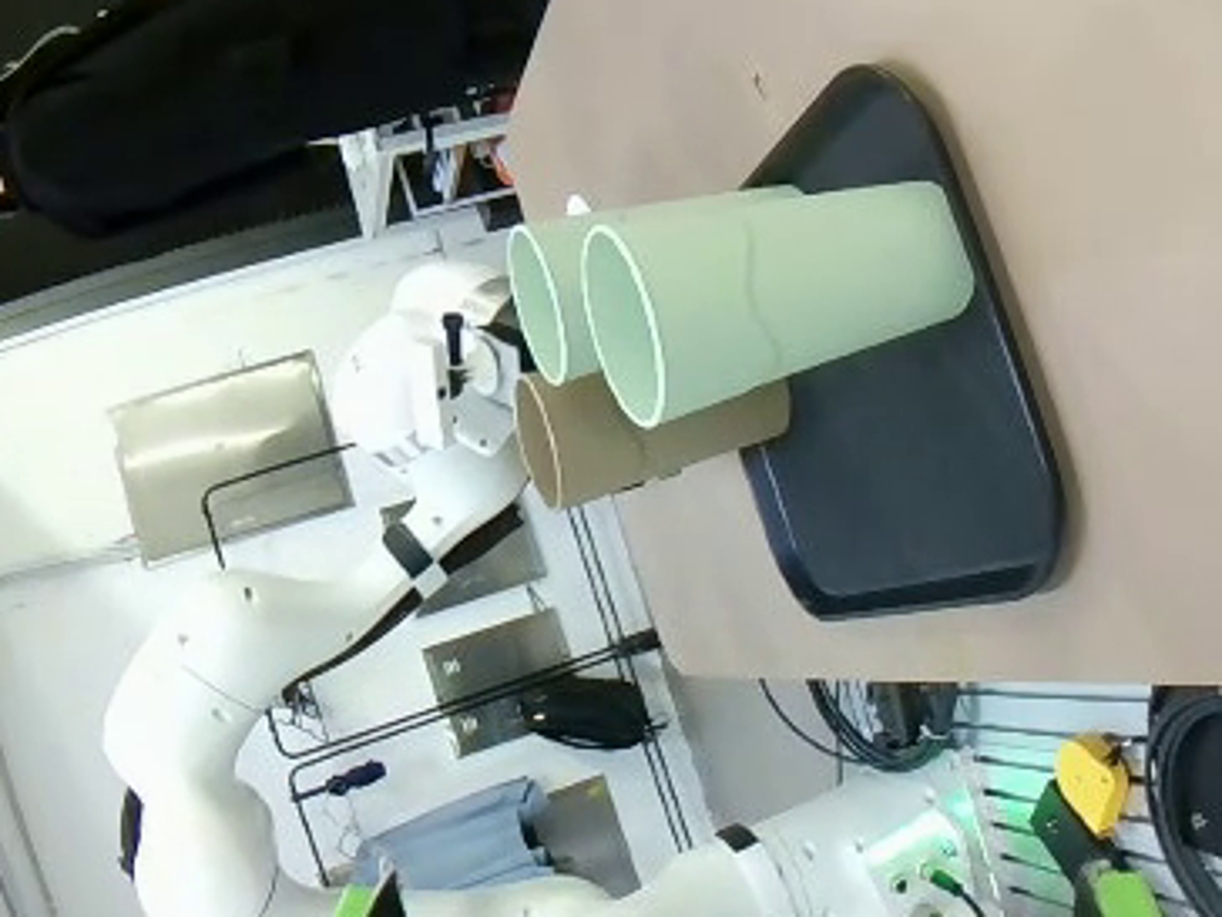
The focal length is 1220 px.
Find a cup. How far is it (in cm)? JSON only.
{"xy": [723, 300], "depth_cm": 47.3}
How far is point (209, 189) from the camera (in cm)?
241.0
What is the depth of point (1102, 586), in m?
0.51
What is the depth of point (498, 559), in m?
4.18
